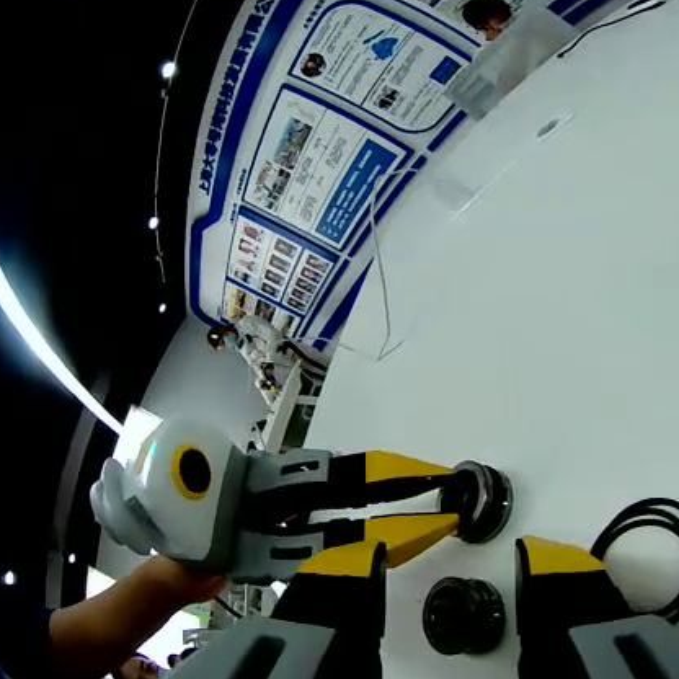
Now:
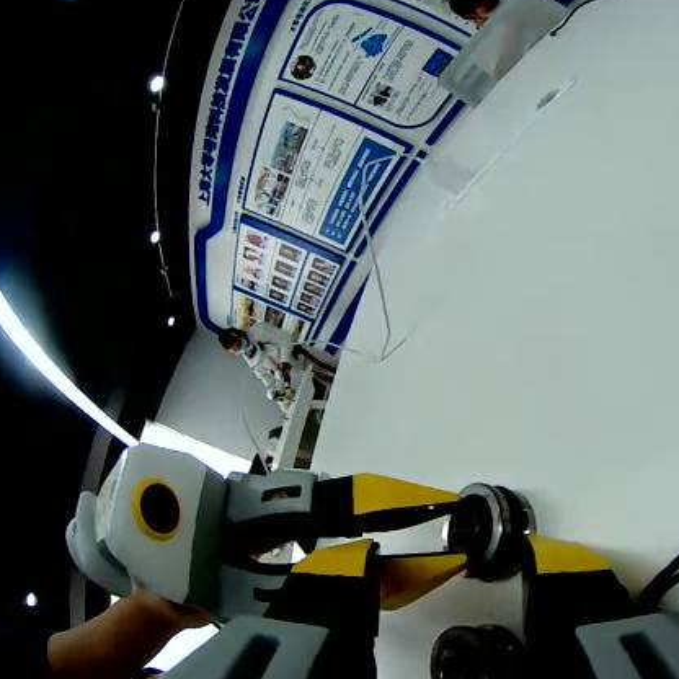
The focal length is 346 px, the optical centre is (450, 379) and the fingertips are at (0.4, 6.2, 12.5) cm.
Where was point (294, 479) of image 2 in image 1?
[310, 455]
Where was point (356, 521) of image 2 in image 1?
[367, 489]
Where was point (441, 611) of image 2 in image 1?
[434, 562]
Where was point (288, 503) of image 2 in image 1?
[306, 475]
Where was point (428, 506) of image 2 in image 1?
[427, 477]
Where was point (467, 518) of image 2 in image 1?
[458, 488]
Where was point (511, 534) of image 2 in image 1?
[493, 503]
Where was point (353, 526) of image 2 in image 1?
[364, 496]
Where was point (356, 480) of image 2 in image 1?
[368, 456]
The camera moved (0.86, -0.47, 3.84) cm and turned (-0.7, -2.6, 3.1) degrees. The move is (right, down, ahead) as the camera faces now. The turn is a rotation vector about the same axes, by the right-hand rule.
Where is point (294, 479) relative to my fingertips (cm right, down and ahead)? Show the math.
Match in image 1: (310, 455)
Lens distortion: too large to triangulate
Estimated depth: about 15.6 cm
Right of the camera: about -7.8 cm
Down from the camera: about 5.0 cm
From the fingertips = (right, down, depth) - fingertips = (-7.8, 5.0, 15.6) - (0.4, 6.2, 12.5) = (-8.2, -1.2, 3.1) cm
Would closing now pinch that exact spot? no
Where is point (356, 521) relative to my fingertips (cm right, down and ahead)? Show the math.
Match in image 1: (367, 489)
Lens distortion: too large to triangulate
Estimated depth: about 14.0 cm
Right of the camera: about -4.2 cm
Down from the camera: about 6.3 cm
From the fingertips = (right, down, depth) - fingertips = (-4.2, 6.3, 14.0) - (0.4, 6.2, 12.5) = (-4.6, 0.1, 1.5) cm
Would closing now pinch that exact spot? maybe
